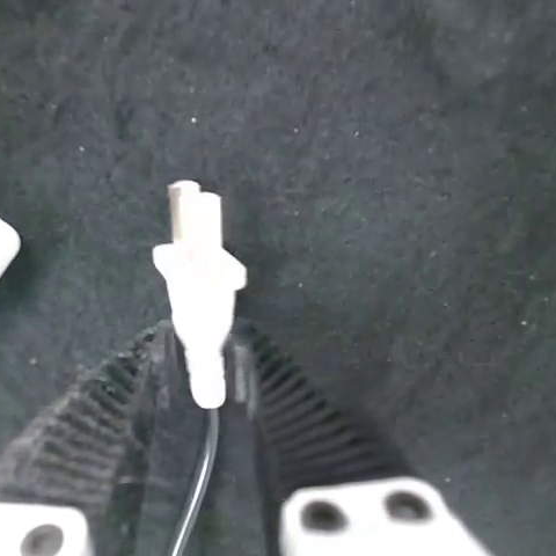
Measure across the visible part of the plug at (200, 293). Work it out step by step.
Real span ≈ 1.8 cm
Opposite edges: (171, 302), (246, 280)
Span in pixels = sqrt((246 - 171)^2 + (302 - 280)^2) = 78 px
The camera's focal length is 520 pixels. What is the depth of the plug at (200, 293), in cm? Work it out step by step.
Distance = focal length * real span / span in pixels = 520 * 1.8 / 78 = 12.0 cm
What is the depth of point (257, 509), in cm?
14.3
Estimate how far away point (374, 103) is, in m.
0.12
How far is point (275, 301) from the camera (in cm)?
12.7
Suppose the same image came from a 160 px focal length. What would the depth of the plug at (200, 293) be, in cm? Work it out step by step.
Distance = focal length * real span / span in pixels = 160 * 1.8 / 78 = 3.7 cm
